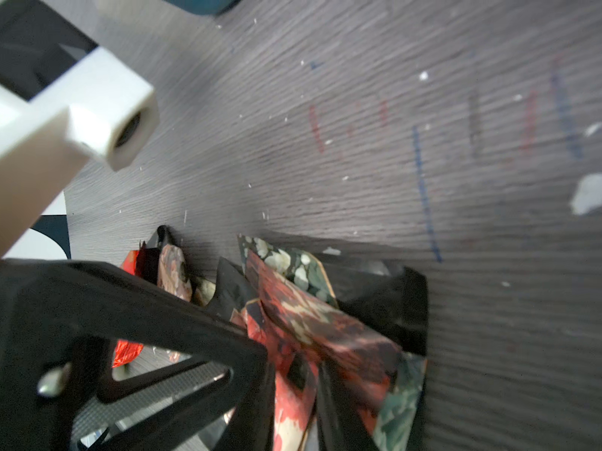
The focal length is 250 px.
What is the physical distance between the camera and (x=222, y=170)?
5.40 inches

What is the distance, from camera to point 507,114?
62 millimetres

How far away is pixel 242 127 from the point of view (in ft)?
0.406

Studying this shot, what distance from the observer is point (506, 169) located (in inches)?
2.48

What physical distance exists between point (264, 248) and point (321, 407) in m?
0.059

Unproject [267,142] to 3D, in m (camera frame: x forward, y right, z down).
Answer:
(0.114, -0.015, -0.035)

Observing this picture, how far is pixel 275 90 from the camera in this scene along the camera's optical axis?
0.358 ft

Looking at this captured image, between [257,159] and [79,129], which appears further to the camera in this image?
[257,159]

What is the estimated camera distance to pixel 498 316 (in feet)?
0.216

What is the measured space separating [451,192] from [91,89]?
0.111 m

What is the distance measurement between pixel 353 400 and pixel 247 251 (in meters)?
0.070

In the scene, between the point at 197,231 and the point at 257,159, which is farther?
the point at 197,231

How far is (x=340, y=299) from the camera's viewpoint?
3.40 inches

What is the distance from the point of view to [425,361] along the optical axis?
74 mm

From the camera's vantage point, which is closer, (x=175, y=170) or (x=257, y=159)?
(x=257, y=159)

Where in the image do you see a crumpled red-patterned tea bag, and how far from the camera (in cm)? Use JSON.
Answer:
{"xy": [304, 312], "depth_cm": 9.2}

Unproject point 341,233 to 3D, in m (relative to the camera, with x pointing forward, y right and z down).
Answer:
(0.094, 0.015, 0.003)

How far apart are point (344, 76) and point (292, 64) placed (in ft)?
0.085
